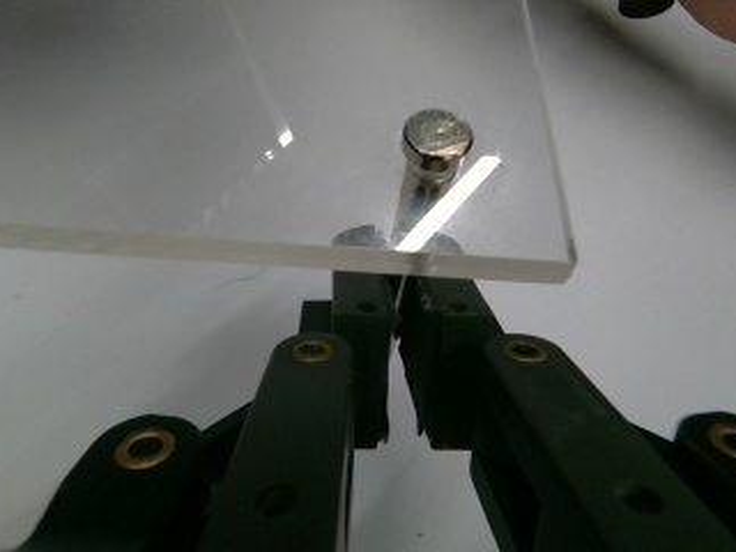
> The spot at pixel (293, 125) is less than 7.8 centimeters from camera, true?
no
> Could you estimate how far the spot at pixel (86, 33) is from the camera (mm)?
159 millimeters
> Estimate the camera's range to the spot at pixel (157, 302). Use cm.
12.4 centimeters
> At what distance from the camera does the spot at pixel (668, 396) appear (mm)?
155 millimeters
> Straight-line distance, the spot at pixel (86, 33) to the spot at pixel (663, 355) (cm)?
21.5 centimeters
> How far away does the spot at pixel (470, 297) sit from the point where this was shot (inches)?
3.4 inches
